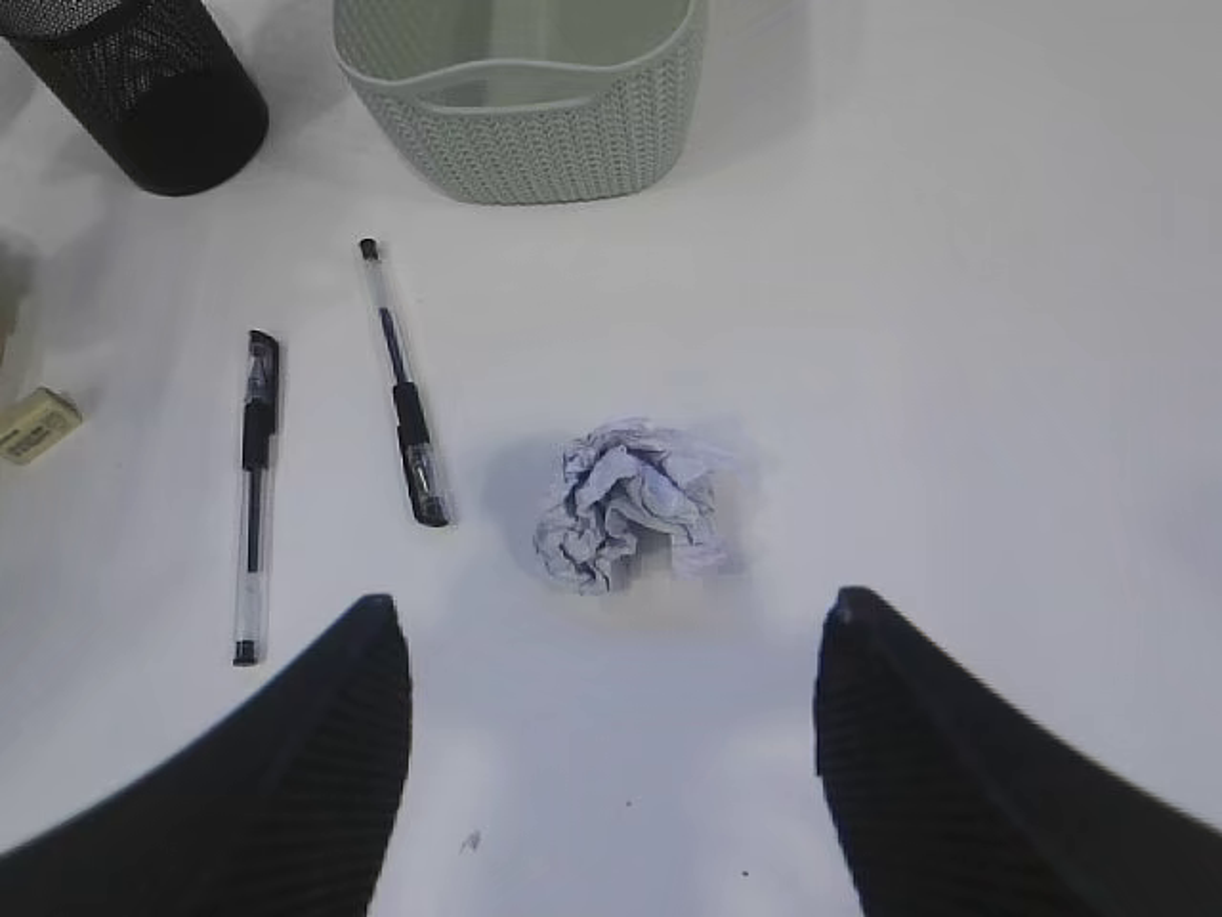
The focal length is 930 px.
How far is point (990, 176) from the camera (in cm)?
41.1
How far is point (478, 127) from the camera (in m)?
0.375
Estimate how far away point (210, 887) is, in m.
0.064
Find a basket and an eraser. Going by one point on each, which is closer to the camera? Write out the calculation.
Basket: pixel (516, 100), depth ~ 36.3 cm
Eraser: pixel (44, 415), depth ~ 41.0 cm
Compare the depths: 36.3 < 41.0
Closer to the camera: basket
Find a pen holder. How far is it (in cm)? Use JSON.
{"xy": [146, 71], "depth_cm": 41.5}
